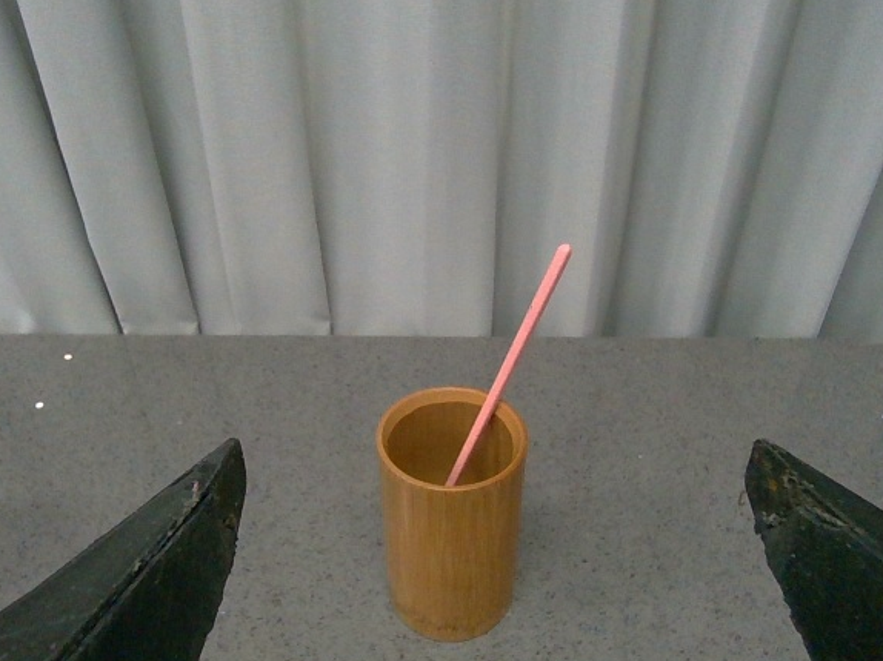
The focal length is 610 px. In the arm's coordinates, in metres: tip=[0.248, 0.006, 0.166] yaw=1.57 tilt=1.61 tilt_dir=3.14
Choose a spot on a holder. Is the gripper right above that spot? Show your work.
Holder: pixel (451, 558)
Spot straight below the gripper: below the picture
Gap right in the picture ≈ -0.004 m
Gap up in the picture ≈ 0.144 m
Picture right, in the arm's axes = (cos(yaw), sin(yaw)) = (cos(1.57), sin(1.57)) = (0.001, 1.000)
Picture up, in the arm's axes = (-sin(yaw), cos(yaw)) = (-1.000, 0.001)
Move = gap right · picture right + gap up · picture up = -0.004 · (0.001, 1.000) + 0.144 · (-1.000, 0.001) = (-0.144, -0.004) m
New position = tip + move = (0.248, 0.006) + (-0.144, -0.004) = (0.104, 0.002) m
Length of the move = √((-0.144)² + (-0.004)²) = 0.144 m
Lined up (within 0.02 m)? 0.144 ≥ 0.02, so no
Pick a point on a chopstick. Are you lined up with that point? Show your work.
Chopstick: pixel (509, 365)
Spot straight below the gripper: below the picture
Gap right in the picture ≈ 0.032 m
Gap up in the picture ≈ 0.208 m
Picture right, in the arm's axes = (cos(yaw), sin(yaw)) = (cos(1.57), sin(1.57)) = (0.001, 1.000)
Picture up, in the arm's axes = (-sin(yaw), cos(yaw)) = (-1.000, 0.001)
Move = gap right · picture right + gap up · picture up = 0.032 · (0.001, 1.000) + 0.208 · (-1.000, 0.001) = (-0.208, 0.032) m
New position = tip + move = (0.248, 0.006) + (-0.208, 0.032) = (0.040, 0.038) m
Length of the move = √((-0.208)² + 0.032²) = 0.210 m
Lined up (within 0.02 m)? 0.210 ≥ 0.02, so no
